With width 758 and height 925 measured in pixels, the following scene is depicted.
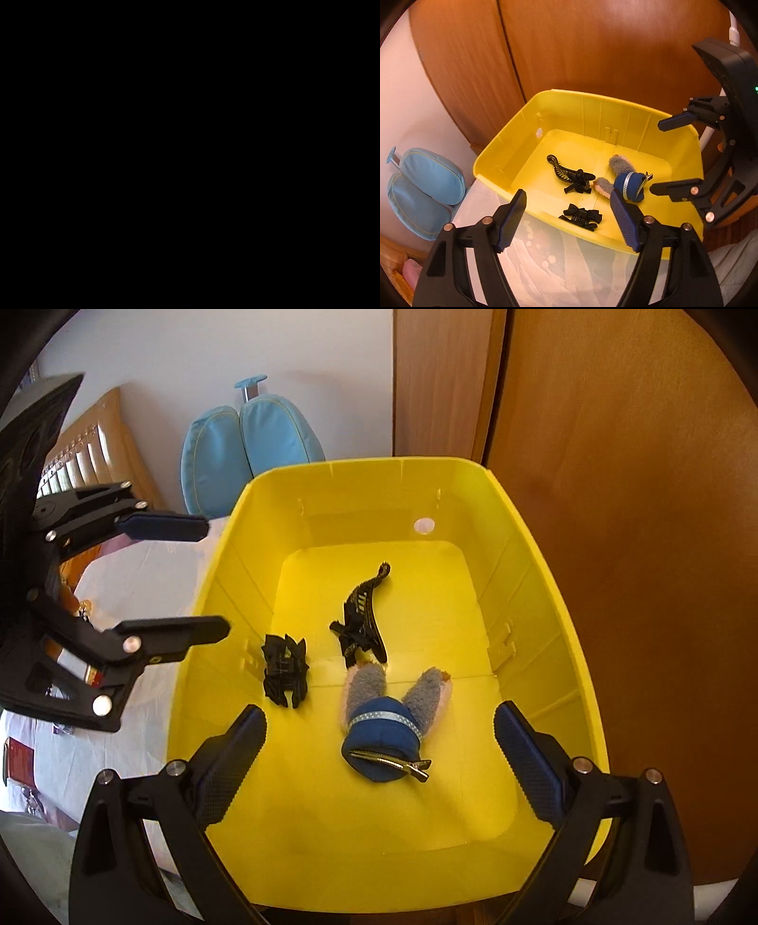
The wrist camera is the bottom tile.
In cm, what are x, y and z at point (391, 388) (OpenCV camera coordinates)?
(3.3, -85.8, 79.7)

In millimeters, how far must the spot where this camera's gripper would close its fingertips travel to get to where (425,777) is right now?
86

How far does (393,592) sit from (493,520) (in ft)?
0.420

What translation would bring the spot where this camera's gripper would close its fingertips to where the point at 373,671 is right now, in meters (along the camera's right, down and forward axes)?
(-0.008, 0.002, 0.106)

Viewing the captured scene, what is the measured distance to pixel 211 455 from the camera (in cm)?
59.8

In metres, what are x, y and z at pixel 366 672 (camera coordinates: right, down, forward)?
(-0.013, 0.039, 0.233)

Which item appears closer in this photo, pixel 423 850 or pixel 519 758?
pixel 519 758

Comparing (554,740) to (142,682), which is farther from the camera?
(142,682)

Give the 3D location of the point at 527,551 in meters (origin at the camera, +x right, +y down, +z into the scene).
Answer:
(0.105, -0.053, 0.188)

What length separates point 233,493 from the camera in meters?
0.704

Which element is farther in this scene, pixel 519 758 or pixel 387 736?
pixel 387 736

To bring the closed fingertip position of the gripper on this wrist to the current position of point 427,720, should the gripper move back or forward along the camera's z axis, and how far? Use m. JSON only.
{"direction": "forward", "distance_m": 0.071}

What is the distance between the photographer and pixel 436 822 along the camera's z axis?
19.1 cm

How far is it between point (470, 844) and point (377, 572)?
27.7 cm

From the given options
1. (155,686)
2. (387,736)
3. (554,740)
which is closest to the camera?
(554,740)

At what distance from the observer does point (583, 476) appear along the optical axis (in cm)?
19.4

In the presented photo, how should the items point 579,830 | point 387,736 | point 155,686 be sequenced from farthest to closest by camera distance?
point 155,686 → point 387,736 → point 579,830

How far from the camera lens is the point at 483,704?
0.798 ft

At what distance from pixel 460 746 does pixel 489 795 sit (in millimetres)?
52

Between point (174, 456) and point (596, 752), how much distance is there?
56.39 inches

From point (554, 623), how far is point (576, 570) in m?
0.123

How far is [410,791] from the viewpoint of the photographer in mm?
206

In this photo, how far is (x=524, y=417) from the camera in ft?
0.818

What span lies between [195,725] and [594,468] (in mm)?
357

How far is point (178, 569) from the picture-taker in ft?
1.126

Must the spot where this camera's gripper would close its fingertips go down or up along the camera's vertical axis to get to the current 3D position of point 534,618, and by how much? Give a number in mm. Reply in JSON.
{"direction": "up", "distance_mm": 41}

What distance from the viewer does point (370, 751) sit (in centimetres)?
18.2
